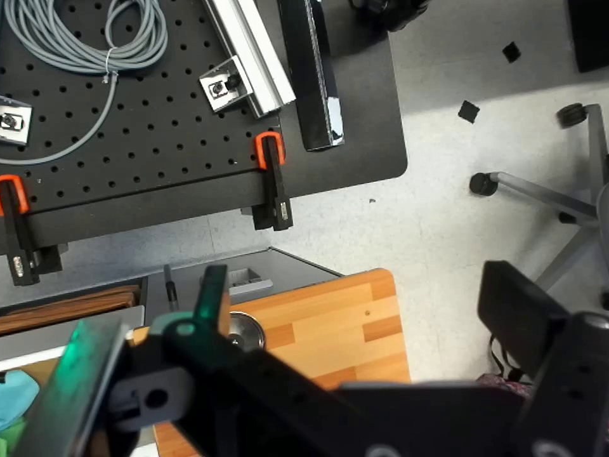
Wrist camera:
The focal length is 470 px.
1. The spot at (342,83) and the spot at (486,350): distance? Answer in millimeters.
Estimated: 1164 millimeters.
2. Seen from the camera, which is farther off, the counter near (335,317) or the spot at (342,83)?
The more distant is the counter near (335,317).
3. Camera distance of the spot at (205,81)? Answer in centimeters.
Roughly 47.5 centimeters.
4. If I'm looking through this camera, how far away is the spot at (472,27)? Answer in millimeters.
It's roughly 1333 millimeters from the lens.
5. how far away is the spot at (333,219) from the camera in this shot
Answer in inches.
The depth is 49.7 inches.
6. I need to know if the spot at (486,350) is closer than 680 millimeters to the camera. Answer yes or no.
no
